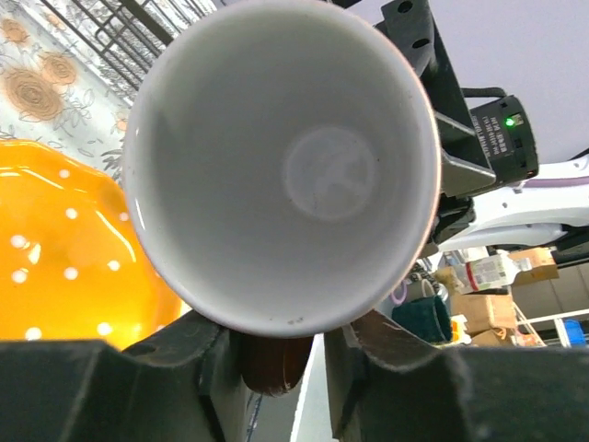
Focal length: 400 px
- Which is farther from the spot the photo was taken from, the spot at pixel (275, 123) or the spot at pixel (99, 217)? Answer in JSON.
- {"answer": "spot at pixel (99, 217)"}
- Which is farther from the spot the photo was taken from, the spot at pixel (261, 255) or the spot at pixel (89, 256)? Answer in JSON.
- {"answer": "spot at pixel (89, 256)"}
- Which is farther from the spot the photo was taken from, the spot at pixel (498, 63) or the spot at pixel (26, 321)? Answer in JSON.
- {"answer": "spot at pixel (498, 63)"}
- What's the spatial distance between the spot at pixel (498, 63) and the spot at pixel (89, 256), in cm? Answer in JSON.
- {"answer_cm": 61.8}
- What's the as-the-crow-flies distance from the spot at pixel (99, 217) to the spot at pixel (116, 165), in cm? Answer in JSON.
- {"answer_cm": 9.9}
